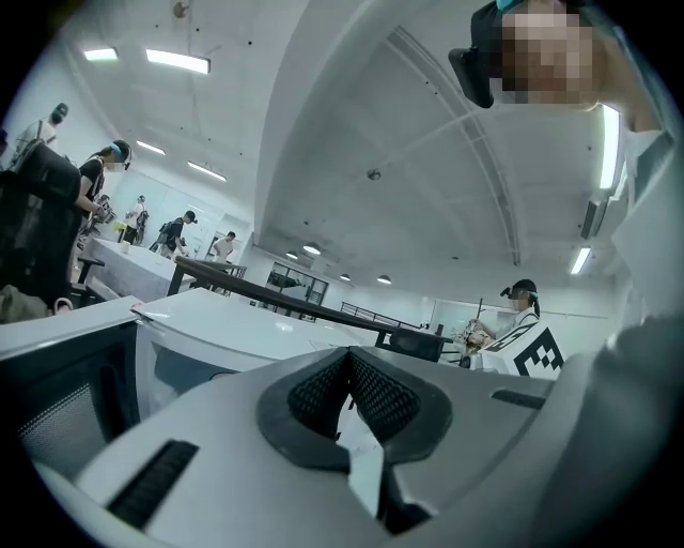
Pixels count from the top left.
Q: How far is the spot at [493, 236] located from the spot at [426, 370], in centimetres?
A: That's roughly 435.1 cm.
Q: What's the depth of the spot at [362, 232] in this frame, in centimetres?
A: 454.3 cm from the camera.
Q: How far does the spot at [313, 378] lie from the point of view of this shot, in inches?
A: Around 2.8 in.
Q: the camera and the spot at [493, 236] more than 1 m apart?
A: Yes
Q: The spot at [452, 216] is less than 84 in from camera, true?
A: No
